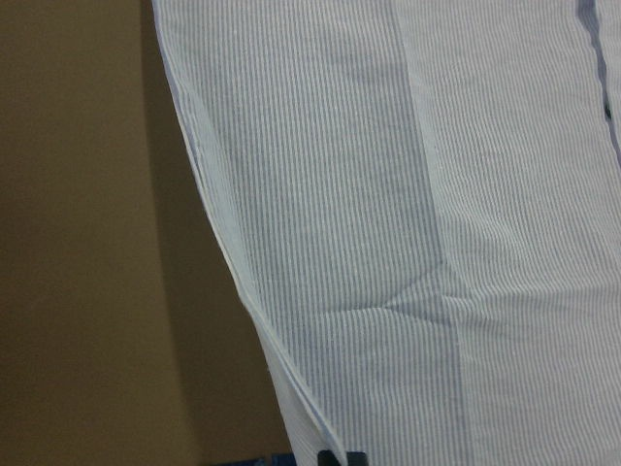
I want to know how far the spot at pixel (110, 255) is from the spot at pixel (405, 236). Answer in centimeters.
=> Around 13.7 cm
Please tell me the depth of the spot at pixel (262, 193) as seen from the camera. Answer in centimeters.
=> Around 21.5 cm
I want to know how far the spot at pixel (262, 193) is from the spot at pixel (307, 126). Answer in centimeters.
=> Around 4.3 cm
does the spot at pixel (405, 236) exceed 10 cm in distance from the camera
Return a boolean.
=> True
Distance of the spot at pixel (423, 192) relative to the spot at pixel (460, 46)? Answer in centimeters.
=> Around 9.6 cm
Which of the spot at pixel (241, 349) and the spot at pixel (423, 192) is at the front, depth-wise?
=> The spot at pixel (241, 349)
